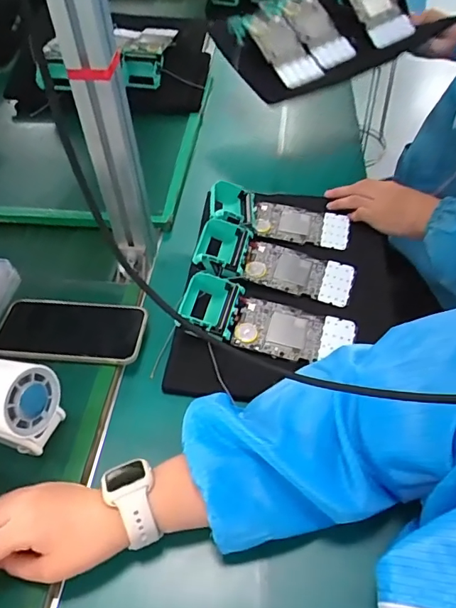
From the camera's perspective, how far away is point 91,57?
437 mm

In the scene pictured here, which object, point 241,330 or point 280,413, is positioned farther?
point 241,330

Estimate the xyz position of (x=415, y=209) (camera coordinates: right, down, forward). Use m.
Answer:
(0.242, -0.122, 0.617)

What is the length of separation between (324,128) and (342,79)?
0.129 m

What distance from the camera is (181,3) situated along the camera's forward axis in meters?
1.270

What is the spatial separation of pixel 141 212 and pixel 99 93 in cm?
14.8

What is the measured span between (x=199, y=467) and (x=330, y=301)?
10.75 inches

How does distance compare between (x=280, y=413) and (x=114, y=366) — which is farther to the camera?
(x=114, y=366)

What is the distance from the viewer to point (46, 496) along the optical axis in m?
0.377

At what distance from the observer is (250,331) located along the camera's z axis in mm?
534

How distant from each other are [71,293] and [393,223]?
0.428 meters

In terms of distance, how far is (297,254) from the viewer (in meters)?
0.609

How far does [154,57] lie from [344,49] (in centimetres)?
33.1

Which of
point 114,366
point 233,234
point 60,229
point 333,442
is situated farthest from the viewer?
point 60,229

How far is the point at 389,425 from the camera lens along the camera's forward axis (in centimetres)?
37.0

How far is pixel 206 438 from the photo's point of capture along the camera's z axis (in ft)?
1.315

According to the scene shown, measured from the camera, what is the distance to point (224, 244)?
2.089ft

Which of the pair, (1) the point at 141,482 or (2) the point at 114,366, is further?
(2) the point at 114,366

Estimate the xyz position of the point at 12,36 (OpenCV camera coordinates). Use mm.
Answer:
(-525, -651, 1164)

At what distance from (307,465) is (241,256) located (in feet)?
0.935

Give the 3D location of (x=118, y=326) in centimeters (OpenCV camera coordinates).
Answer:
(-12.5, 2.6, 54.7)

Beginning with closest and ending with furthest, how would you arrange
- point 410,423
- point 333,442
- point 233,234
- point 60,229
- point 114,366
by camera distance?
1. point 410,423
2. point 333,442
3. point 114,366
4. point 233,234
5. point 60,229

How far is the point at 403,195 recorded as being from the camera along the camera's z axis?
0.624 m
